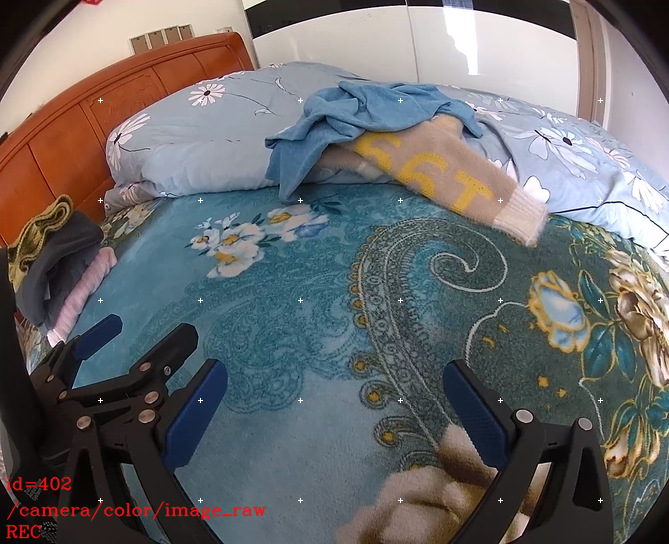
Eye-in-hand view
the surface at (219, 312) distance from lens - 244 mm
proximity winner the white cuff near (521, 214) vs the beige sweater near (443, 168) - the white cuff
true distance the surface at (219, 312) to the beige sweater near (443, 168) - 310 mm
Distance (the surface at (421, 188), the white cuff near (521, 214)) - 128 mm
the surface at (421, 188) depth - 285 mm
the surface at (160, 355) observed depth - 110 mm
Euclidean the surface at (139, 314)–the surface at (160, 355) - 239 mm
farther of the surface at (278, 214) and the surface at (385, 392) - the surface at (278, 214)
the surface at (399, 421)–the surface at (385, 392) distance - 23 mm
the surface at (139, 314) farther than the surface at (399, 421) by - 128 mm
